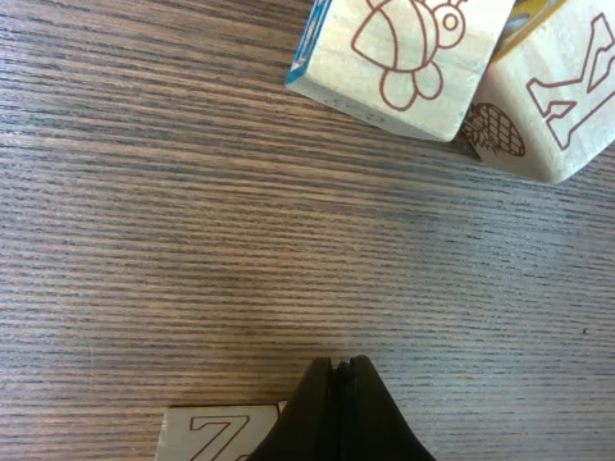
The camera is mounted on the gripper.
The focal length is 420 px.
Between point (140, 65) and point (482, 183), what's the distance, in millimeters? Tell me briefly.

Somewhere around 91 millimetres.

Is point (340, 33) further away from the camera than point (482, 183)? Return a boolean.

false

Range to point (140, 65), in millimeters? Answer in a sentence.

I'd say 93 millimetres.

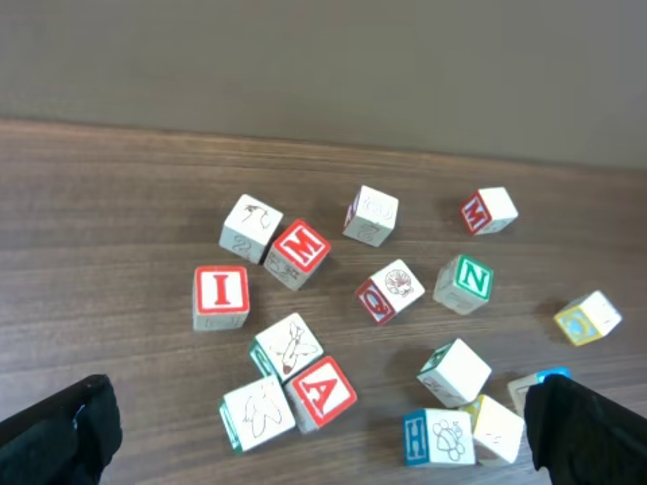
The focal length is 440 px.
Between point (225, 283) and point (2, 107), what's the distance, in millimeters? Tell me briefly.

Somewhere around 201 millimetres.

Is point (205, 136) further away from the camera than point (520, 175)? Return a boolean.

false

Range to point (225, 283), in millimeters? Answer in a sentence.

I'd say 262 millimetres.

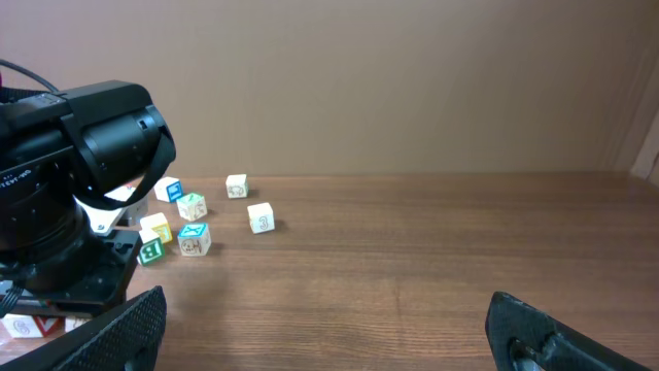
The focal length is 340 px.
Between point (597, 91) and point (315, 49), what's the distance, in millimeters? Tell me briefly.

Somewhere around 489 millimetres.

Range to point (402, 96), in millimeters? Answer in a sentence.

I'd say 578 millimetres.

